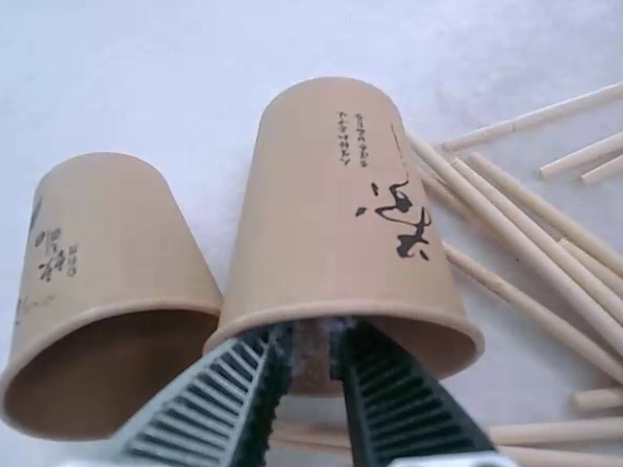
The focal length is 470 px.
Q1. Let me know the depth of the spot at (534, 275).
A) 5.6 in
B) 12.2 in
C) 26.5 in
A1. A

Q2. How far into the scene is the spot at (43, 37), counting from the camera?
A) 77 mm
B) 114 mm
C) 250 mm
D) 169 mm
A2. C

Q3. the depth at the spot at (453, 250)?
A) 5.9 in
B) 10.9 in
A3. A

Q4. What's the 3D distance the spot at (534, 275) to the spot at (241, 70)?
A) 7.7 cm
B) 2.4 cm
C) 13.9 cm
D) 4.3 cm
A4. C

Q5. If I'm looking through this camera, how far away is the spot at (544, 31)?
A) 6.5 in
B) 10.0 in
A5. A

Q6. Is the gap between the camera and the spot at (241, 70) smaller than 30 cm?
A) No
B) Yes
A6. B

